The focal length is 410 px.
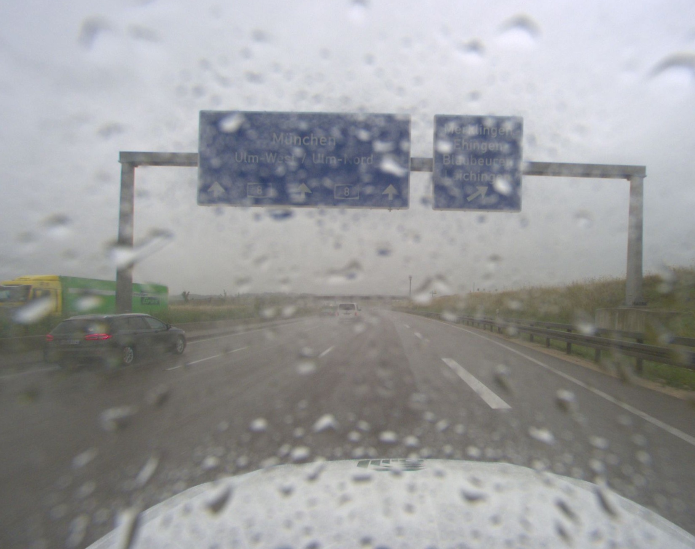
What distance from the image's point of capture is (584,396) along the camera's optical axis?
6.03 metres

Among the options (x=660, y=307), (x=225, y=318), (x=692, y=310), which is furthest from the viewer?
(x=225, y=318)

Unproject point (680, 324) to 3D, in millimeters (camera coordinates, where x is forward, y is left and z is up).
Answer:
(13029, -11543, -1701)

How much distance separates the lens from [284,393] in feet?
23.0

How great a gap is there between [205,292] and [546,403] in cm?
1546

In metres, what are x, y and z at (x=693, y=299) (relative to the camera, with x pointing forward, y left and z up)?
(14.80, -13.61, -0.96)

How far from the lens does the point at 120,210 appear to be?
18796 mm

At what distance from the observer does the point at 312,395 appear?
6.99 meters

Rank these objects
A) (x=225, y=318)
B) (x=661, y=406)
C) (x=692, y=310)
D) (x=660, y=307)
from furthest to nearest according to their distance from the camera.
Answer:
(x=225, y=318) → (x=660, y=307) → (x=692, y=310) → (x=661, y=406)

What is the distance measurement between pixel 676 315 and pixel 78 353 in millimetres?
18931

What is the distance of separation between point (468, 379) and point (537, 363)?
3.02m

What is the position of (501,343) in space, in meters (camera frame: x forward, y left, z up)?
(15.37, -6.07, -2.66)

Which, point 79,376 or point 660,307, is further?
point 660,307

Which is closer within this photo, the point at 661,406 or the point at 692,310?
the point at 661,406

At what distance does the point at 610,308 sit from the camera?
1755 centimetres

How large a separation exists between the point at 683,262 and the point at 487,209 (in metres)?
10.8

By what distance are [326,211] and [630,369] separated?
12.8m

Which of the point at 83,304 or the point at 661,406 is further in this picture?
the point at 83,304

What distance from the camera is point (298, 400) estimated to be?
6.64 metres

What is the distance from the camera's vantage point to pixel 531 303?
109ft

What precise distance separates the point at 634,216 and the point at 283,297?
1574cm

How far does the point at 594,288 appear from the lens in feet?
82.6

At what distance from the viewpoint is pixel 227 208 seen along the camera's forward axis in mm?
18412
